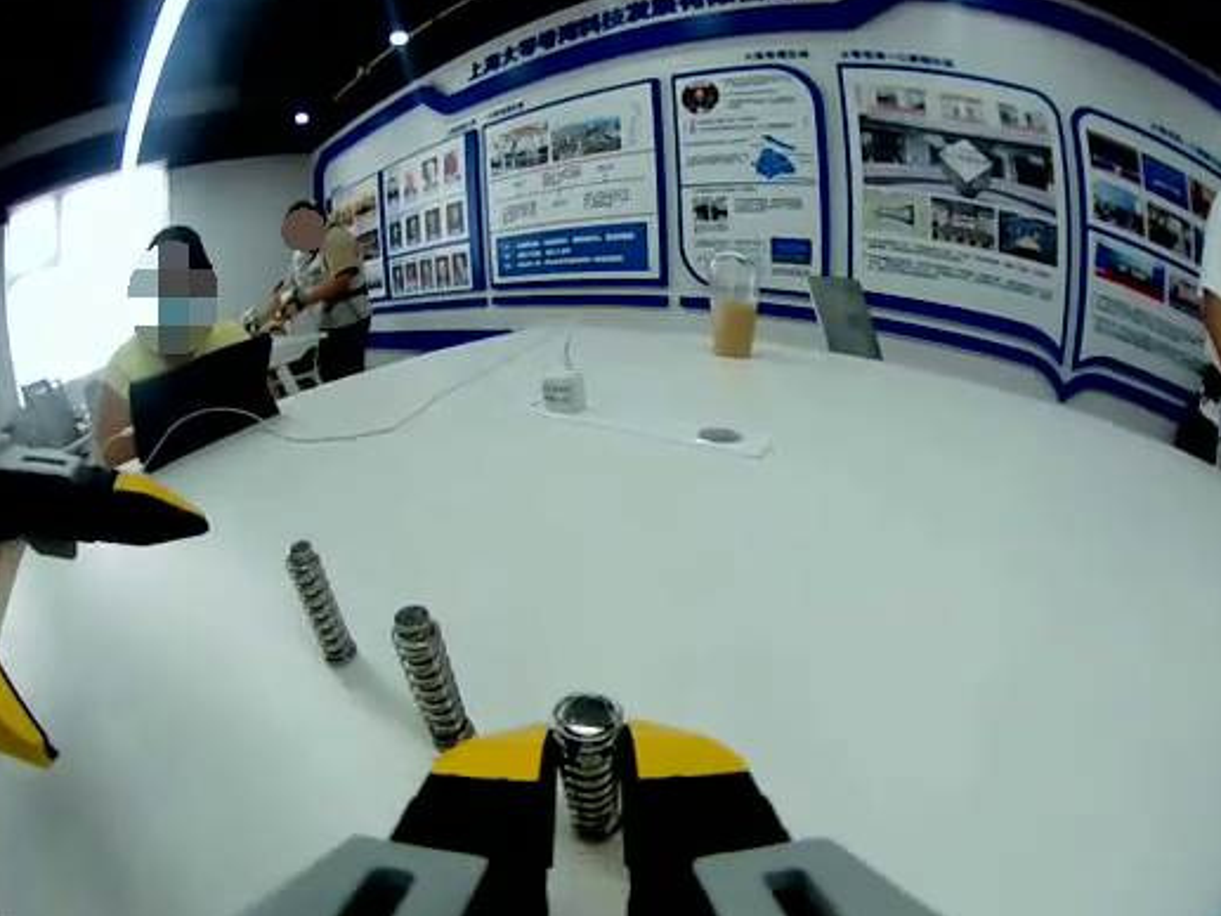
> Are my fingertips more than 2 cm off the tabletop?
Yes
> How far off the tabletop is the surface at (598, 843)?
0.0 cm
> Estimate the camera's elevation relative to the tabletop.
14.9 cm
